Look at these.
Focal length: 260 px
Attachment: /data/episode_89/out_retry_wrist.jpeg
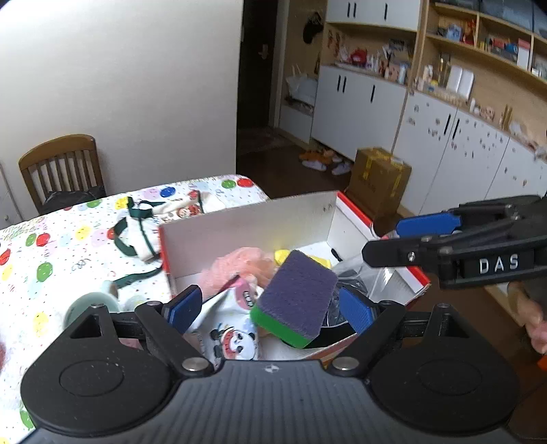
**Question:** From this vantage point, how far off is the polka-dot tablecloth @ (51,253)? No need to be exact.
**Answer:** 0.4 m or so.

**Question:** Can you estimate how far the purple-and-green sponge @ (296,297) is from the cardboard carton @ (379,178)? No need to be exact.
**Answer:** Approximately 1.5 m.

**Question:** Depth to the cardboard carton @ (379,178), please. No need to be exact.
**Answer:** About 1.6 m.

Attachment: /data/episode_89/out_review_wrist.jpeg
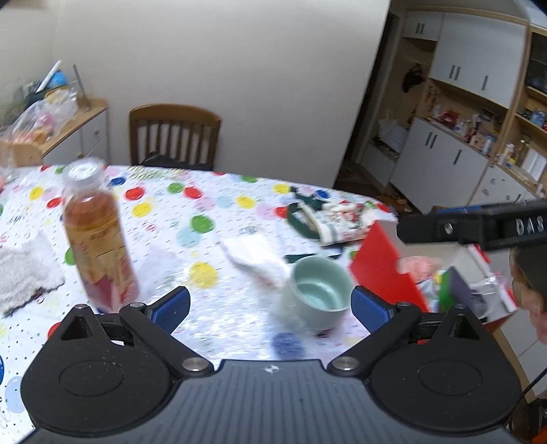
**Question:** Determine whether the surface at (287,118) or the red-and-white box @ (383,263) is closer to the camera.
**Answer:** The red-and-white box @ (383,263) is the nearer one.

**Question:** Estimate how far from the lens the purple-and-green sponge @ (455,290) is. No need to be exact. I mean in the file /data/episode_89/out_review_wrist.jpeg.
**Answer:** The depth is 0.3 m.

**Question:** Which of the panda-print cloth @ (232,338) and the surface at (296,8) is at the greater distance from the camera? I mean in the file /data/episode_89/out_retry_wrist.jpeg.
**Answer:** The surface at (296,8) is further.

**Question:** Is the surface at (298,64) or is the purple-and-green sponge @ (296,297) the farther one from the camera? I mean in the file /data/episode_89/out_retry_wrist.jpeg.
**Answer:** It would be the surface at (298,64).

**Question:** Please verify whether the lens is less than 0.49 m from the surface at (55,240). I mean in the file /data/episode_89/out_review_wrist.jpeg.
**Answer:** Yes

